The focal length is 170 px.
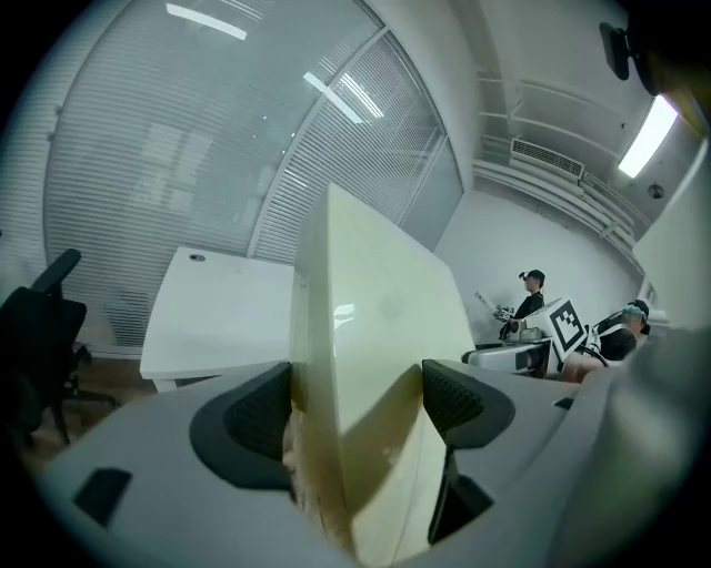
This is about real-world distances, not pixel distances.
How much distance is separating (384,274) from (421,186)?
1.57 m

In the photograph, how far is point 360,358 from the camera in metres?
0.08

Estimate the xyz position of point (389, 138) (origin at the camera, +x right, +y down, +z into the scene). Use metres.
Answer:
(0.218, -0.943, 0.877)

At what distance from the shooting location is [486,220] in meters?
1.80

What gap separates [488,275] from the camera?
176.2cm

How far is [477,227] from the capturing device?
185.9 centimetres

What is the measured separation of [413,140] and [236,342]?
5.099 ft

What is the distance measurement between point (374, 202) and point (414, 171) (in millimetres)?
496

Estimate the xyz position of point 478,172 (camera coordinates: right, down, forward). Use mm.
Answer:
(1624, -1468, 1687)

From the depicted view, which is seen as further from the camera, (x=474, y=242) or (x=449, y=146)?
(x=474, y=242)

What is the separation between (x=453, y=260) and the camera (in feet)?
6.54

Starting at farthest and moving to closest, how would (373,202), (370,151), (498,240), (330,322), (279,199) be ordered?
(498,240), (373,202), (370,151), (279,199), (330,322)

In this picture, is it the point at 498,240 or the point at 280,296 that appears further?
the point at 498,240

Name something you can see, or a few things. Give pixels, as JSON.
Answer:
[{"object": "person", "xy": [532, 294]}, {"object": "folder", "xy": [378, 367]}]

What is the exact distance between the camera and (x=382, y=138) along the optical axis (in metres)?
0.85

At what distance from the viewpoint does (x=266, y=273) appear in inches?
27.03

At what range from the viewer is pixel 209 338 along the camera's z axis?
29.7 cm

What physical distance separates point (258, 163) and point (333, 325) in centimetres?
82.0
